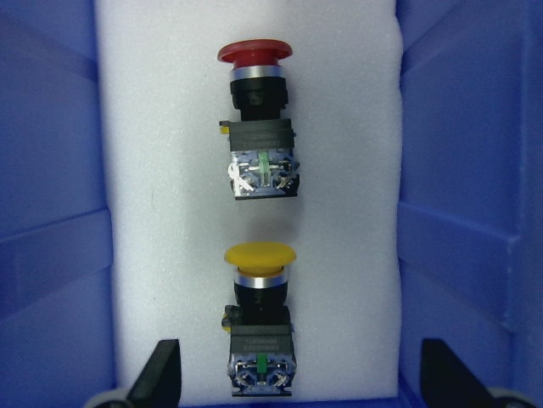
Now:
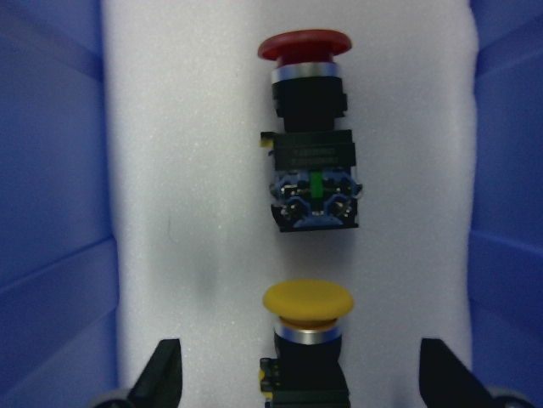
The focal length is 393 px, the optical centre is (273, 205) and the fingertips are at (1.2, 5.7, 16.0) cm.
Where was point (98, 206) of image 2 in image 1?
[95, 183]
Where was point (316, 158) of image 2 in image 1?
[263, 141]
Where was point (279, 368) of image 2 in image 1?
[239, 311]
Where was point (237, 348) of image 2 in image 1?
[208, 297]
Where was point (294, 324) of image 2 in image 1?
[248, 273]
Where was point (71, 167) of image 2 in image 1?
[73, 150]
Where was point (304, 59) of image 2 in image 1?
[253, 62]
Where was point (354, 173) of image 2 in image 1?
[294, 154]
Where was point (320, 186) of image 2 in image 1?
[266, 164]
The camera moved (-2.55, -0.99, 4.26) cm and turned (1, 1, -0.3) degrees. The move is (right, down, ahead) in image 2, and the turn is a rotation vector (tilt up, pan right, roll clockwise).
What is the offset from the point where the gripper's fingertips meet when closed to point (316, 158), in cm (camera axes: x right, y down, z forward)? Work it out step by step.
Same point in image 1: (263, 141)
Lens distortion: small
Without the rotation = (263, 141) rotated by (-1, -1, 0.3) degrees = (256, 148)
Disparity in x = 256 - 316 = -60 px
Pixels from centre = 256 - 273 = -17 px
Depth = (focal length · move right - pixels from centre · move ahead) / disparity = (393 · (-2.55) - (-17) · 4.26) / (-60) = (-1002.15 - (-72.42)) / (-60) = -929.73 / (-60) = 15.5 cm
Right of the camera = (x - centre x) · depth / focal length = (316 - 273) · 15.5 / 393 = 1.7 cm
Down from the camera = (y - centre y) · depth / focal length = (158 - 205) · 15.5 / 393 = -1.9 cm
From the fingertips = (right, down, depth) - fingertips = (1.7, -1.9, 15.5) - (1.2, 5.7, 16.0) = (0.5, -7.6, -0.5) cm
Between the fingers? no
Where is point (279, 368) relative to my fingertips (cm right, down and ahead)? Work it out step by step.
Same point in image 1: (239, 311)
Lens distortion: small
Without the rotation = (239, 311) rotated by (-1, -1, 0.3) degrees = (231, 318)
Disparity in y = 318 - 368 = -50 px
Pixels from centre = 318 - 205 = 113 px
Depth = (focal length · move down - pixels from centre · move ahead) / disparity = (393 · (-0.99) - 113 · 4.26) / (-50) = (-389.07 - 481.38) / (-50) = -870.45 / (-50) = 17.4 cm
Right of the camera = (x - centre x) · depth / focal length = (279 - 273) · 17.4 / 393 = 0.3 cm
Down from the camera = (y - centre y) · depth / focal length = (368 - 205) · 17.4 / 393 = 7.2 cm
From the fingertips = (right, down, depth) - fingertips = (0.3, 7.2, 17.4) - (1.2, 5.7, 16.0) = (-0.9, 1.5, 1.4) cm
Between the fingers? maybe
